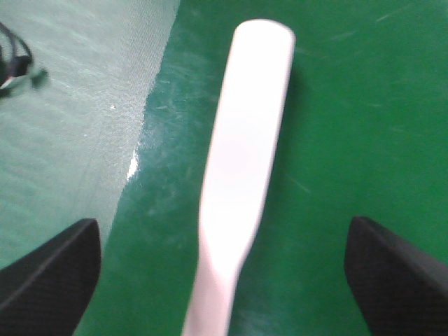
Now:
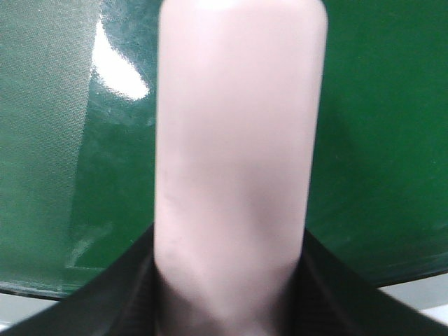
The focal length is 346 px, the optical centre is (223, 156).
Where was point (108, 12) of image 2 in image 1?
[147, 142]
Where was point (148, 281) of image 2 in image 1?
on the gripper
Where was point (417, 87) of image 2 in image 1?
[425, 224]
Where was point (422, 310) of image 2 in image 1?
out of view
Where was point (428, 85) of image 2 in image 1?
[436, 222]
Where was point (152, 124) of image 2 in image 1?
[176, 245]
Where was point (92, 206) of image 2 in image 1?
[106, 326]
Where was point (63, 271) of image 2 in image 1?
out of view
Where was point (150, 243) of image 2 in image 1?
on the gripper
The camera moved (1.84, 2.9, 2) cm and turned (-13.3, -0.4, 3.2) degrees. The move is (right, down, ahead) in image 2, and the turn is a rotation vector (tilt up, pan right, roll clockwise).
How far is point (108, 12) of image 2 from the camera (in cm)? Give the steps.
In image 1: (147, 142)
Lens distortion: small
With the camera's turn undone = (147, 142) rotated by (13.3, 0.4, -3.2) degrees = (144, 64)
Parallax in y = 64 − 12 = 52 px
Pixels from centre = 64 − 156 = -92 px
Depth = (focal length × move down − pixels from centre × move ahead) / parallax = (346 × 2.9 − (-92) × 2) / 52 = (1003.4 − (-184)) / 52 = 1187.4 / 52 = 22.8 cm
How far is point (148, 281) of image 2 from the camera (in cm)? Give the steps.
In image 1: it moves with the camera, so can't triangulate
Depth by eye ≈ 8.8 cm
